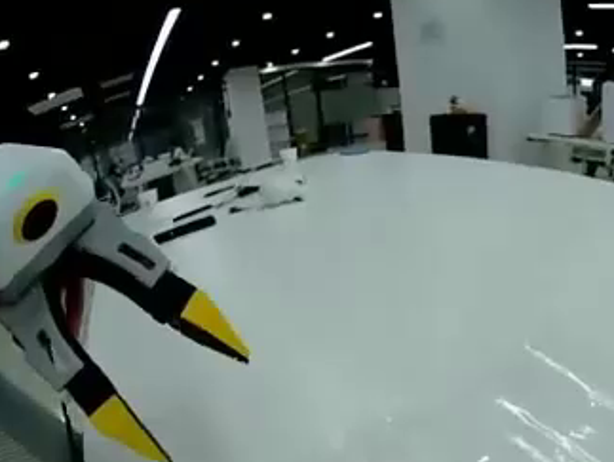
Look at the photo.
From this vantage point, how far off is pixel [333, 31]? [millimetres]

5659 millimetres

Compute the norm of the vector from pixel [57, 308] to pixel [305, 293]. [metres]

0.306 metres

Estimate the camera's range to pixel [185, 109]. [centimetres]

587.1 centimetres

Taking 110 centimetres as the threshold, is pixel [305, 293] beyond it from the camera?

no

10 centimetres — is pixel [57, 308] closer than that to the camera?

no

